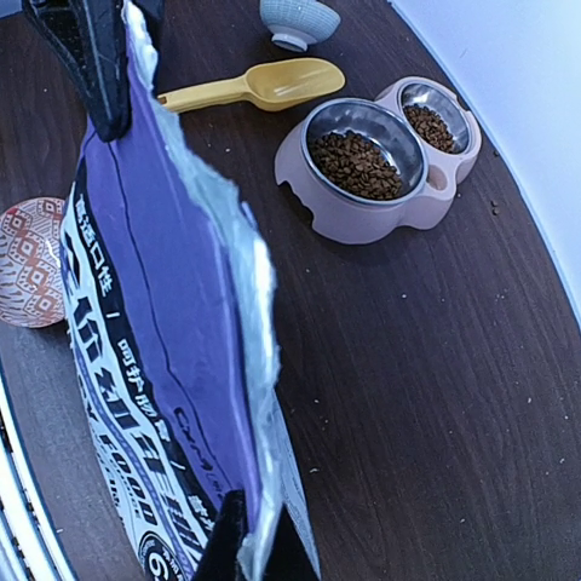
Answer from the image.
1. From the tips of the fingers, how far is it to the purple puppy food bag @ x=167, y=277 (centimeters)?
6.0 cm
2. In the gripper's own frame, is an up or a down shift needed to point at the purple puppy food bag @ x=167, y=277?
up
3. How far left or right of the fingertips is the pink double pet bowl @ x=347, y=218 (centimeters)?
right: 9.7 cm
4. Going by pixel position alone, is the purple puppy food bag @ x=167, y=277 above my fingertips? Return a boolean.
true
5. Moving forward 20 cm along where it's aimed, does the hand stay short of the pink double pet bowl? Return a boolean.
true
